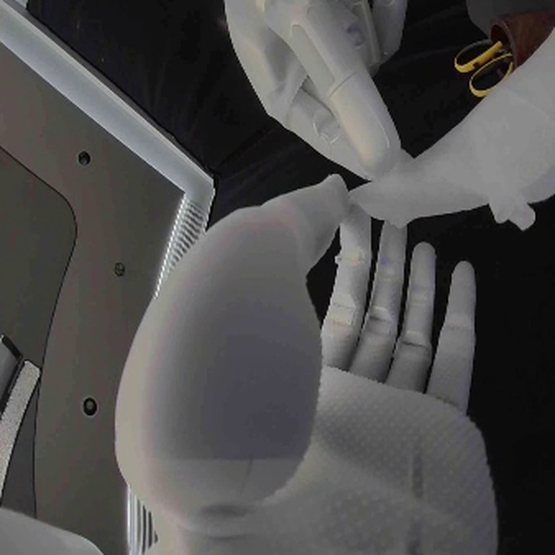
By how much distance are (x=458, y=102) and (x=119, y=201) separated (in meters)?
1.414

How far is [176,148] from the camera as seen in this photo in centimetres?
131.0

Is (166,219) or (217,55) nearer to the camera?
(217,55)

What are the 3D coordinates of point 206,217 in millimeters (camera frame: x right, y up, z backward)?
(-485, 320, -1446)

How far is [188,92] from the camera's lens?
3.344 ft

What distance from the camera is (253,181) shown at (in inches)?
46.56

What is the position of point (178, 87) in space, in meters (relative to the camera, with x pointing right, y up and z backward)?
(-0.568, 0.828, -0.996)

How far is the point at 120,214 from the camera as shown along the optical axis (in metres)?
1.041

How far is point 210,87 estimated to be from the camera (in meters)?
0.989

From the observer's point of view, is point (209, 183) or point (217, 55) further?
point (209, 183)

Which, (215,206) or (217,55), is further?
(215,206)

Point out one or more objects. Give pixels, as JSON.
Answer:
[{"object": "scissors", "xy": [477, 63]}]

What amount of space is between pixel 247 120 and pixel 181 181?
1.770 ft

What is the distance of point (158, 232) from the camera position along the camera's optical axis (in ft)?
3.953

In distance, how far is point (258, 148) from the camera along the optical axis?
122.1 centimetres

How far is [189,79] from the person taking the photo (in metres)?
0.954

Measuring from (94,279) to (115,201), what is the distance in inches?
14.13

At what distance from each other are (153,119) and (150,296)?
0.899 metres
